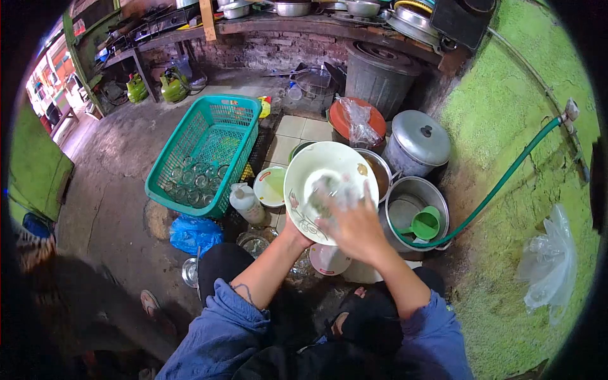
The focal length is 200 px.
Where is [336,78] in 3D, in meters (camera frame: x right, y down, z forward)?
(0.226, -0.856, 1.377)

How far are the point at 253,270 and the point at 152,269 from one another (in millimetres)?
802

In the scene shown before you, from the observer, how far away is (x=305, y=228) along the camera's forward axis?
33.9 cm

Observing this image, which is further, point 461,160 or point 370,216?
point 461,160

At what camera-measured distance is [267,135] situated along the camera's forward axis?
1.084m

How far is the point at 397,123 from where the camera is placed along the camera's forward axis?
2.587ft

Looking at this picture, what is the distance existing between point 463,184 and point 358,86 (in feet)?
2.608

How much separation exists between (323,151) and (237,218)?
2.144ft

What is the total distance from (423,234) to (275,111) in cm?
111.6

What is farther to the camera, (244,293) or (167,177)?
(167,177)

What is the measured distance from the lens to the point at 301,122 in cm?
117.6

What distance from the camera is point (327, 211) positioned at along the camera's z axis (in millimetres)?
364

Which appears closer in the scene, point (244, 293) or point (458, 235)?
point (244, 293)

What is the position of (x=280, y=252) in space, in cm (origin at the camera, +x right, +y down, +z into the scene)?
(-5.2, 12.3, 34.3)

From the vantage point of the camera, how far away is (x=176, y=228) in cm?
73.1

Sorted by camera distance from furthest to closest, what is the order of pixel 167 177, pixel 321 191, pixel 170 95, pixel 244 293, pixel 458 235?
pixel 170 95
pixel 167 177
pixel 458 235
pixel 321 191
pixel 244 293

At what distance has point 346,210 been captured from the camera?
1.167ft

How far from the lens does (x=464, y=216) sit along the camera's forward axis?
2.057 feet

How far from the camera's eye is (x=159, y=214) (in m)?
0.811

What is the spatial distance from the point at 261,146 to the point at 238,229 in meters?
0.448

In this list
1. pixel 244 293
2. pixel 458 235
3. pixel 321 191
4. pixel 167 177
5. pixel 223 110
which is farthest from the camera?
pixel 223 110

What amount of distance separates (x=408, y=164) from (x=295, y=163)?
25.86 inches

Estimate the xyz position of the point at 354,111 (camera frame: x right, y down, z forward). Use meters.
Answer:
(0.233, -0.373, 0.918)
